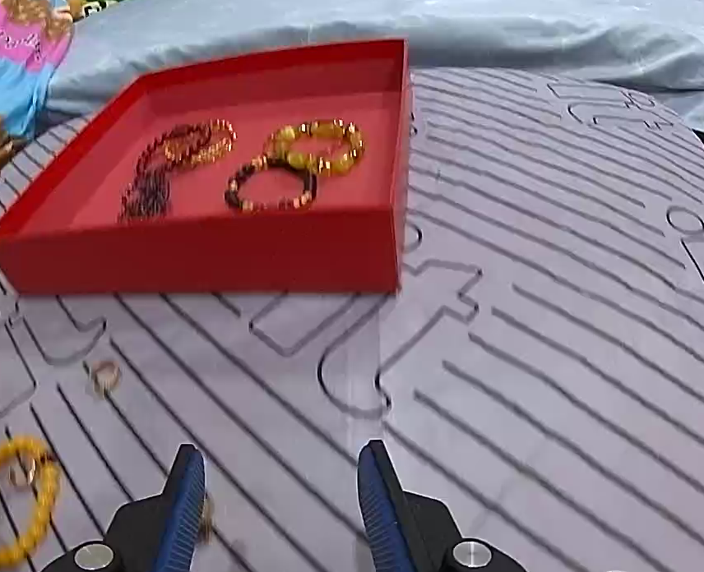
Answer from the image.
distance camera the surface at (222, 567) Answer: 0.157 m
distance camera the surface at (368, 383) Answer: 0.207 m
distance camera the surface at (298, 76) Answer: 0.405 m
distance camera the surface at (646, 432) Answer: 0.172 m
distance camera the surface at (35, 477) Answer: 0.187 m
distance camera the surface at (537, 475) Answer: 0.168 m
